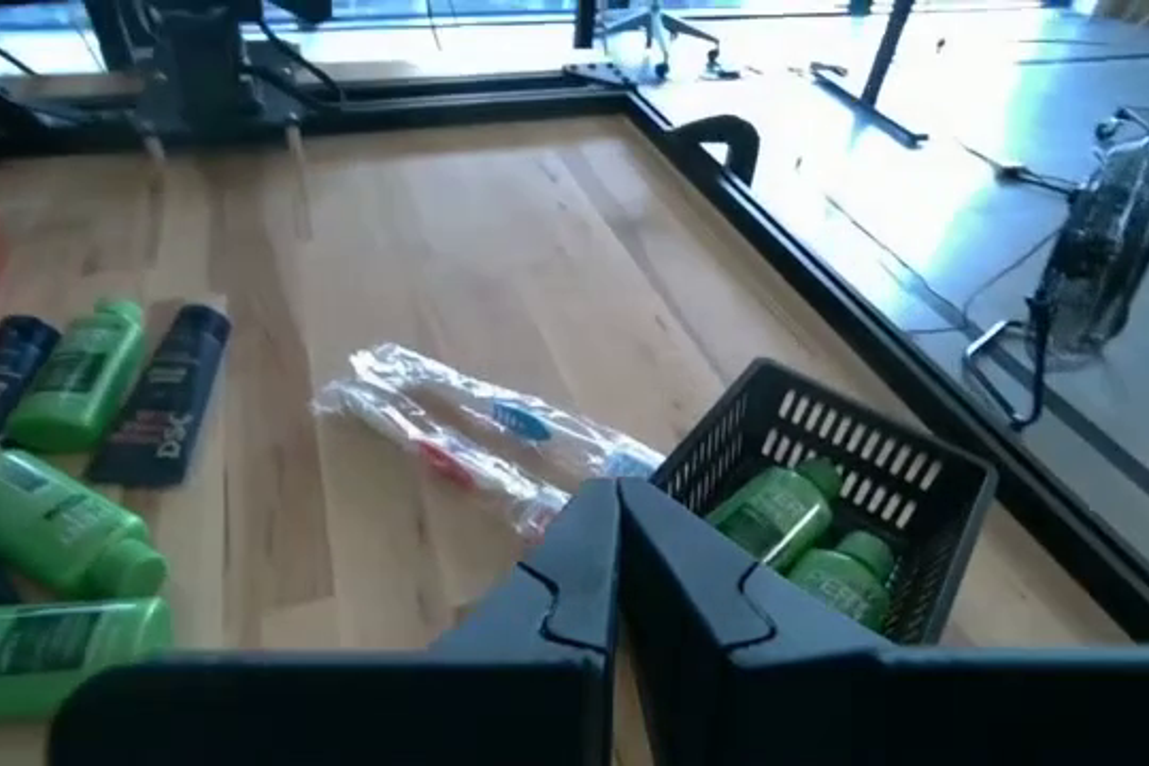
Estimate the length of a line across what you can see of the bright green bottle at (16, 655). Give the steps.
Real size: about 3.8 cm
Edge pixels: (13, 607), (21, 717)
Size in the image = sqrt((21 - 13)^2 + (717 - 607)^2) = 110 px
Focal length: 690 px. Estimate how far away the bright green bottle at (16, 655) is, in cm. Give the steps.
Depth = focal length * real size / size in the image = 690 * 3.8 / 110 = 23.8 cm
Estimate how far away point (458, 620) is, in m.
0.280
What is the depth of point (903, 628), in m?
0.254
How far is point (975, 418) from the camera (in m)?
0.368
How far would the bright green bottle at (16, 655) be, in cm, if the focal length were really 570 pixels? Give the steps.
Depth = focal length * real size / size in the image = 570 * 3.8 / 110 = 19.7 cm
